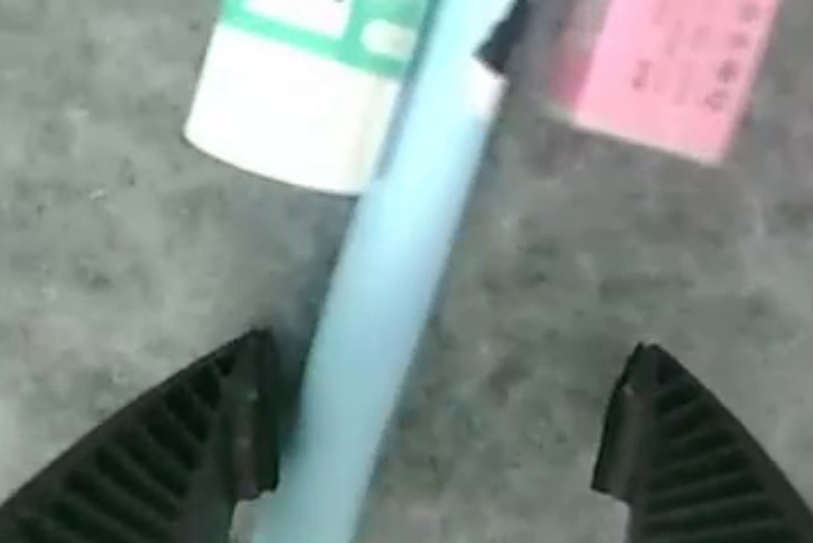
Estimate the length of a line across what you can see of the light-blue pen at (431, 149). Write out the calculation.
Physical size ≈ 1.0 cm
Endpoints: (392, 136), (478, 166)
Size in the image = sqrt((478 - 392)^2 + (166 - 136)^2) = 91 px
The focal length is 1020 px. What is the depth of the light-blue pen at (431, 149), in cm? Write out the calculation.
Depth = focal length * physical size / size in the image = 1020 * 1.0 / 91 = 11.2 cm
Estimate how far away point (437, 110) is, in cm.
10.5
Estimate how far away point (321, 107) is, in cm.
10.1
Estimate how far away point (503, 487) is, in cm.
12.6
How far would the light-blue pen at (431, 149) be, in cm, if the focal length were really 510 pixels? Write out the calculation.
Depth = focal length * physical size / size in the image = 510 * 1.0 / 91 = 5.6 cm
